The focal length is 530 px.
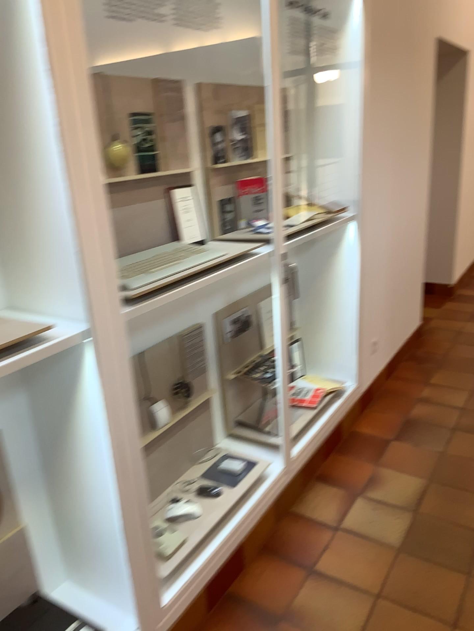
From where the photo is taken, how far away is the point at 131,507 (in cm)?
146

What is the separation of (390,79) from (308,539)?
7.95 ft

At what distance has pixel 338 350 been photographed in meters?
2.95

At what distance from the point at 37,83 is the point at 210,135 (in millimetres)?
1176

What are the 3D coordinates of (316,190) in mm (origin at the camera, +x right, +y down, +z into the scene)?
(420, -625, 2764)

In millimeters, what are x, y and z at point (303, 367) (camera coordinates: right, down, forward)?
(399, 346, 3100)

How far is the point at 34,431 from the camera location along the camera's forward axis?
1566mm

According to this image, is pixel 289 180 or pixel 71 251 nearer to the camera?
pixel 71 251

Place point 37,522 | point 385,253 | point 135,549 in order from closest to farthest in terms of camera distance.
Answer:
1. point 135,549
2. point 37,522
3. point 385,253

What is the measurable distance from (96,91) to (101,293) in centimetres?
74

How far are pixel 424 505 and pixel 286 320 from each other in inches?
39.6

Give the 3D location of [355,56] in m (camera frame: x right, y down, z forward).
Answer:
(0.56, -1.18, 2.46)

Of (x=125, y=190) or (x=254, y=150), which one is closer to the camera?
(x=125, y=190)

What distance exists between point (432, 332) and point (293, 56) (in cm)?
248

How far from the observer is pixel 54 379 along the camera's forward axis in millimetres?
1476

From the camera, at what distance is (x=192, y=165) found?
6.72 feet

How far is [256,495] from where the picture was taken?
7.06 feet

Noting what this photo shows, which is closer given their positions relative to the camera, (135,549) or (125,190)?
(135,549)

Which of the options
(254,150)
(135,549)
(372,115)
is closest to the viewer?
(135,549)

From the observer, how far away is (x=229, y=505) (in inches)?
81.4

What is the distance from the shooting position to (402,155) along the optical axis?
3016mm

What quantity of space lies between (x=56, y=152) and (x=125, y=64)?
0.79m

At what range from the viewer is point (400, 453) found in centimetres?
263
